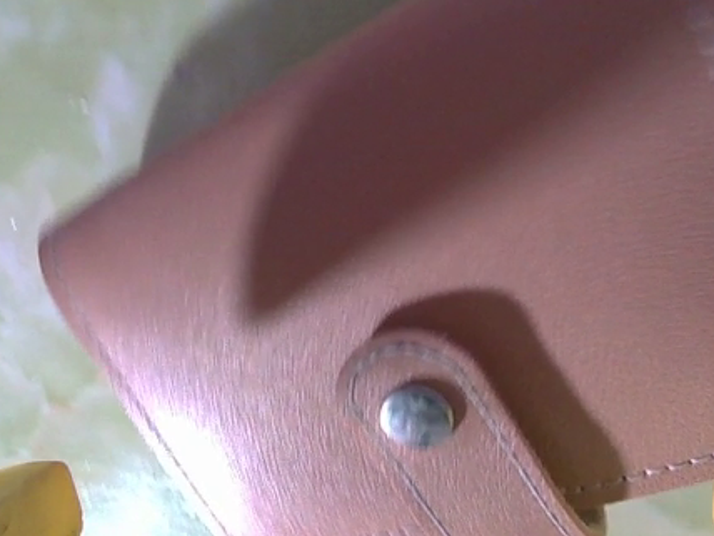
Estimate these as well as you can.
Prompt: To get the brown card holder @ (514, 236) out of the picture by the shortest sideways route, do I slide it left or right?
Response: right

Prompt: To get the brown card holder @ (514, 236) centred in the shot as soon as possible, should the camera turn left or right?
Response: right

